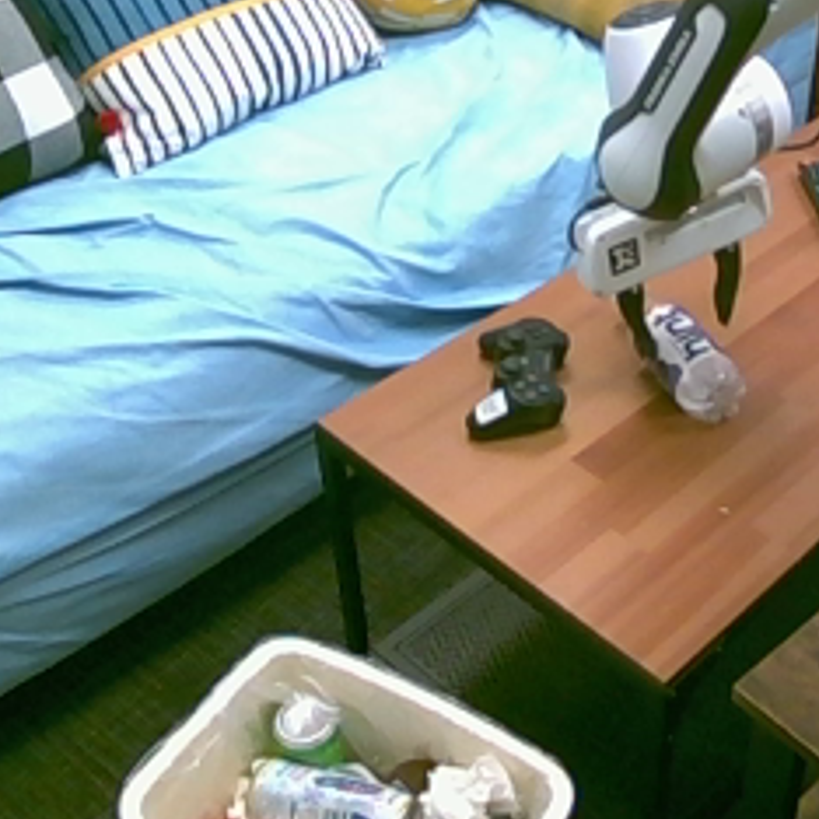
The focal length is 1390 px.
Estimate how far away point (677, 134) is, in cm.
106.0
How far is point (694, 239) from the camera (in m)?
1.31
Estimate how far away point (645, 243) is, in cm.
128.5
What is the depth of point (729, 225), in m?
1.32
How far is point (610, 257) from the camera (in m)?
1.27
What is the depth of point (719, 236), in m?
1.32
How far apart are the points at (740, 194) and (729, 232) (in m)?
0.04
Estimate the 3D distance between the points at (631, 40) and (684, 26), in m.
0.16
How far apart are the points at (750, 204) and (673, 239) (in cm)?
8.6
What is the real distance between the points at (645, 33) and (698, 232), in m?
0.22
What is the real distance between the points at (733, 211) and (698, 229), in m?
0.04
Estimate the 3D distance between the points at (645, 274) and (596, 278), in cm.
5.2
